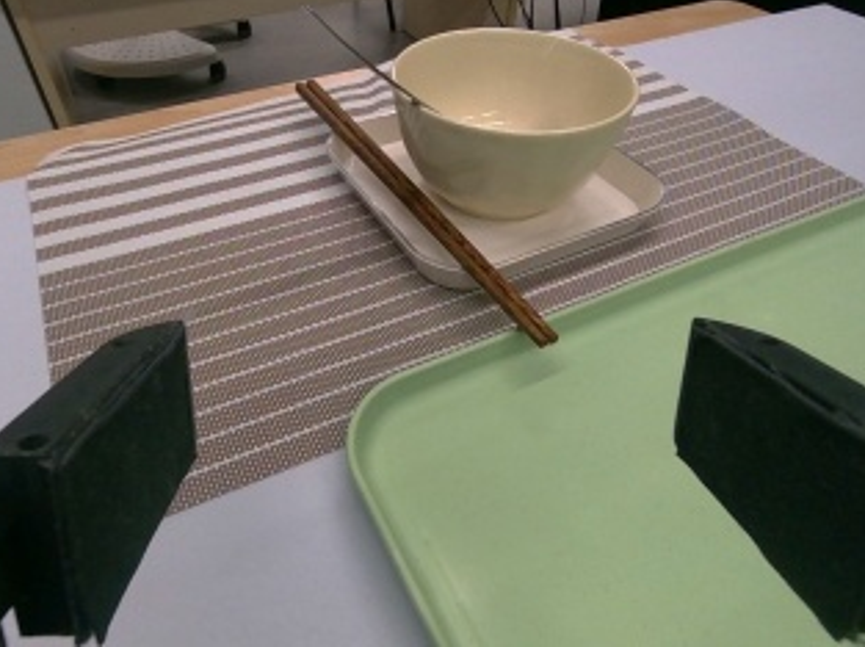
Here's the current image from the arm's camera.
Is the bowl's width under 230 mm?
Yes
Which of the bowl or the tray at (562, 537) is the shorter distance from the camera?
The tray
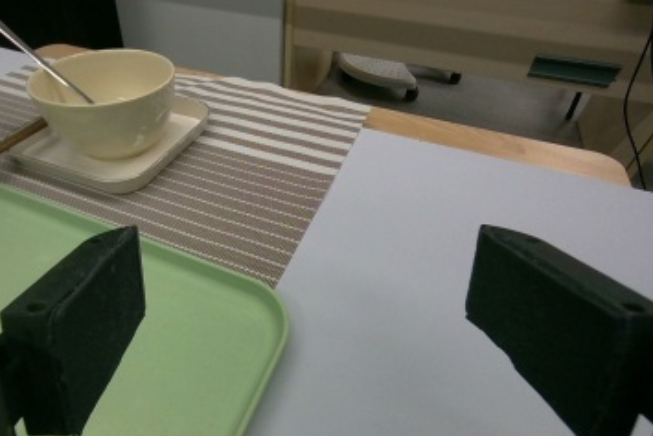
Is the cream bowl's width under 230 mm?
Yes
